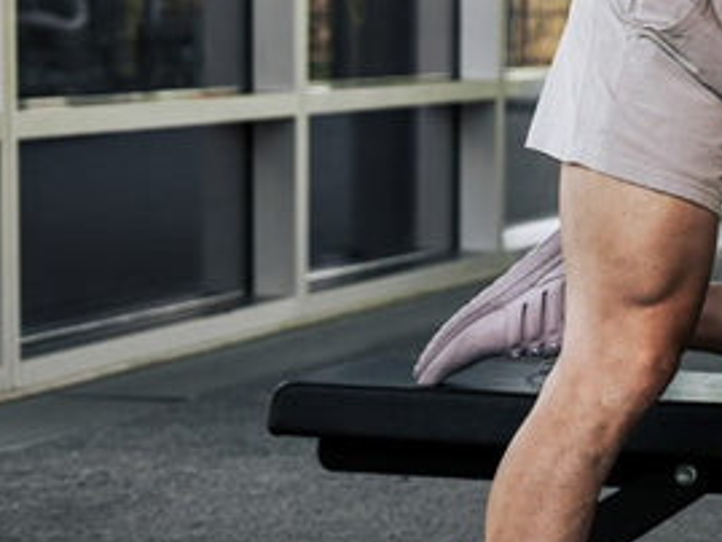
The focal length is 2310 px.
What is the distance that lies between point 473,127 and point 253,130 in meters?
1.16

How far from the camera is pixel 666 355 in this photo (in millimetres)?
2190

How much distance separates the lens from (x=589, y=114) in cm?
220

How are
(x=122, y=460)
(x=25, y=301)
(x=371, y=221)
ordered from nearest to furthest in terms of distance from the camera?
(x=122, y=460) < (x=25, y=301) < (x=371, y=221)

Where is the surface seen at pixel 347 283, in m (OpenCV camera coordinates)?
(-0.04, 0.03, 6.29)

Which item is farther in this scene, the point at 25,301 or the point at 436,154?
the point at 436,154

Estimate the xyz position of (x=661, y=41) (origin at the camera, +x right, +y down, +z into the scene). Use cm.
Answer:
(29, -22, 219)

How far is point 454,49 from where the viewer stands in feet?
22.4

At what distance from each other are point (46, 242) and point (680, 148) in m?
4.28

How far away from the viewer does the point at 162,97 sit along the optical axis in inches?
217

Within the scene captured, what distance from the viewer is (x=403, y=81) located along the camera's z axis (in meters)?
6.50

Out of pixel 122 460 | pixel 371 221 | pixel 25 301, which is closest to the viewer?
pixel 122 460

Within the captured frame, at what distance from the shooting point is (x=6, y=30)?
186 inches

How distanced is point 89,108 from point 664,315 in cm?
303

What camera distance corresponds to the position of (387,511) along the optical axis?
3.73m

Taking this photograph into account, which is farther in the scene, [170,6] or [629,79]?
[170,6]

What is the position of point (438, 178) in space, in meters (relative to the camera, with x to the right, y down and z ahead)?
(0.23, -0.28, 6.87)

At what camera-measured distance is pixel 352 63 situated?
252 inches

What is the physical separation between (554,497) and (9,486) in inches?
77.1

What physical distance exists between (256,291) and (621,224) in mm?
3821

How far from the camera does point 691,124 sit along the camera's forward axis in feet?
7.15

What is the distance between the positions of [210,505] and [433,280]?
2.84 m

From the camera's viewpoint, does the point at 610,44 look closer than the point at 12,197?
Yes
